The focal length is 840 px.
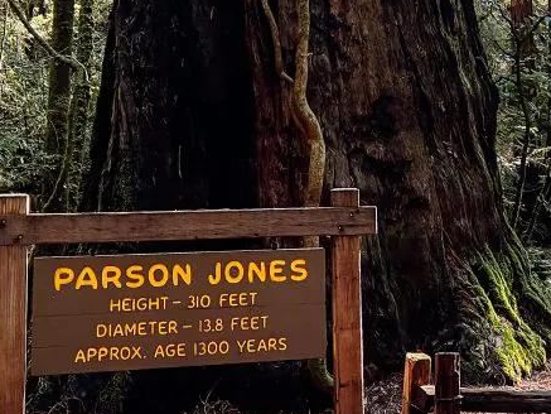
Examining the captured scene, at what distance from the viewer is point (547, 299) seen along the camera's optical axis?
7.09 meters

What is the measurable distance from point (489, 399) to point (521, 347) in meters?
2.19

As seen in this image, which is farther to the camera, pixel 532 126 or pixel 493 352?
pixel 532 126

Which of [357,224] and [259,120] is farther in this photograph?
[259,120]

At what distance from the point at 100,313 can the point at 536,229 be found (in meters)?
11.7

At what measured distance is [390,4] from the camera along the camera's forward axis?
20.1ft

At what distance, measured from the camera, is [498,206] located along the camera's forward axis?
6.66 m

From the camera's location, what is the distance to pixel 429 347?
582cm

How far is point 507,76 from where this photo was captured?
392 inches

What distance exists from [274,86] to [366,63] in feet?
2.35

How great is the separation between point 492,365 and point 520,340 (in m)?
0.55

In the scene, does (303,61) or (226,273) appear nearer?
(226,273)

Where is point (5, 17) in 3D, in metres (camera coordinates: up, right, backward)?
(2.29, -3.21, -10.28)

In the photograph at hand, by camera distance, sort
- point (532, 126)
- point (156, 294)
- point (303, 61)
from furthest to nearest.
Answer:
point (532, 126)
point (303, 61)
point (156, 294)

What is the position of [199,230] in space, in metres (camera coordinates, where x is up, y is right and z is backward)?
(-0.10, -0.33, -3.87)

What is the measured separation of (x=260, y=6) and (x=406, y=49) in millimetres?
1167

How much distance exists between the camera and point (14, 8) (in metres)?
7.59

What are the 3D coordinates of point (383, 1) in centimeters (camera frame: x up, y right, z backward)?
(152, 80, -609)

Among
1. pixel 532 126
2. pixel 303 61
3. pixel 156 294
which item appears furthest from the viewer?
pixel 532 126

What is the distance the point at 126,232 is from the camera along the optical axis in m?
3.79

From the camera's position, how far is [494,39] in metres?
10.4

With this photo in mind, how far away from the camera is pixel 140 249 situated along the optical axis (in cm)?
594

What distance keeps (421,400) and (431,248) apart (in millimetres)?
2101
